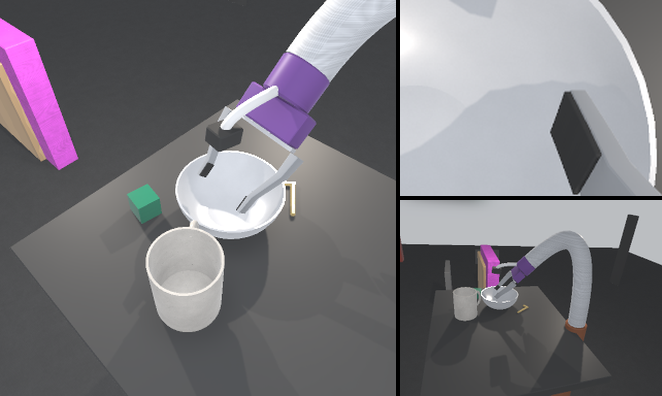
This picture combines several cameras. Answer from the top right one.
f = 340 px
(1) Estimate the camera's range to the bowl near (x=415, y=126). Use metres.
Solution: 0.145 m
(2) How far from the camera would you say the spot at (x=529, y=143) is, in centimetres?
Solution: 15.5 cm
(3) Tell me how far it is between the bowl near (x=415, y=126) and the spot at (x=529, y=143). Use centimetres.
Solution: 5.3 cm
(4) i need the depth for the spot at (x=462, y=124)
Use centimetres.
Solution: 15.3 cm
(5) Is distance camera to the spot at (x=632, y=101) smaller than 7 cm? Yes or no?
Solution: no
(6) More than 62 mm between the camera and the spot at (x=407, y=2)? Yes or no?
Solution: yes
